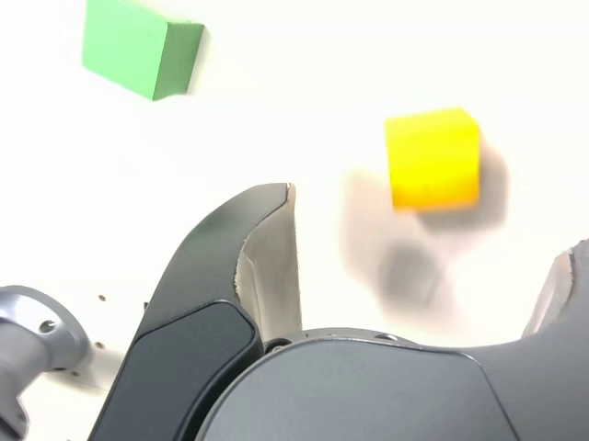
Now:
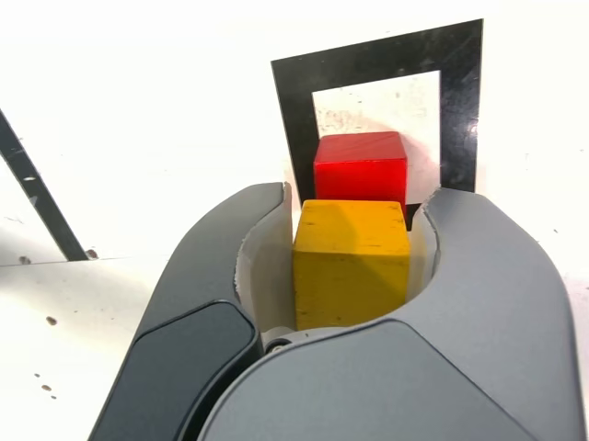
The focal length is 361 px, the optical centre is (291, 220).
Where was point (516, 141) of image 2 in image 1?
out of view
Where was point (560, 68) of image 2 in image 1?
out of view
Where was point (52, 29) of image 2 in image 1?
hidden
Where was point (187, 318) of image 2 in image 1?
on the gripper
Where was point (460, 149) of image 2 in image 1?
out of view
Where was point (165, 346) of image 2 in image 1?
on the gripper
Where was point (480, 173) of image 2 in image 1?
out of view
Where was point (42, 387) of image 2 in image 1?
out of view
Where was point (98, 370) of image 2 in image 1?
out of view
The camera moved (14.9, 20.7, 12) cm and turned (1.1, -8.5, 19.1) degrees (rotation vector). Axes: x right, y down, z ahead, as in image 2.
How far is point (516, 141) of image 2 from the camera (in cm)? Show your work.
In image 1: out of view, so can't triangulate
Estimated depth ≈ 17.9 cm
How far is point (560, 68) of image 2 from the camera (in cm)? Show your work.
In image 1: out of view, so can't triangulate
Estimated depth ≈ 16.0 cm
